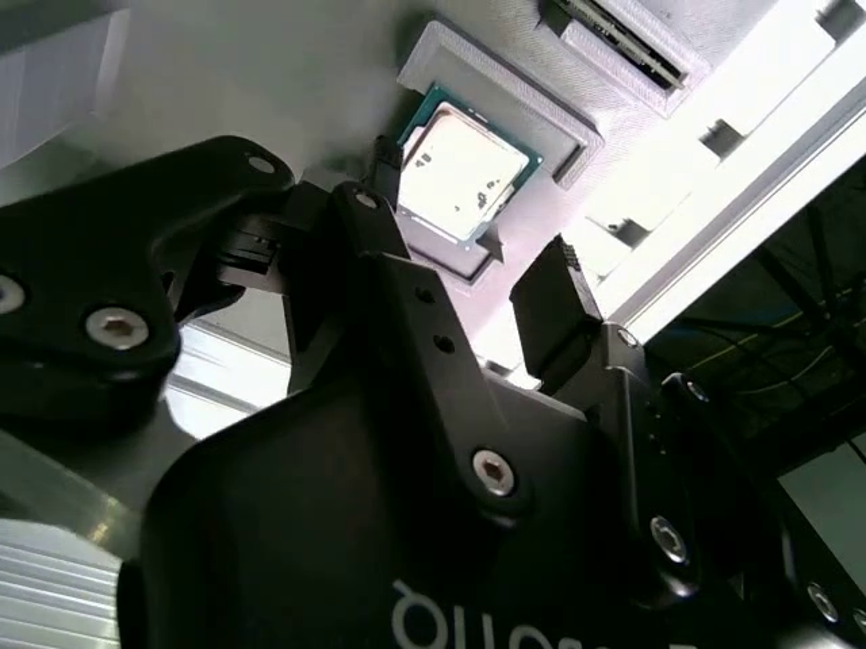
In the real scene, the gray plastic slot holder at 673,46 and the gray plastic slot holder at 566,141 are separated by 4 cm, point to point.
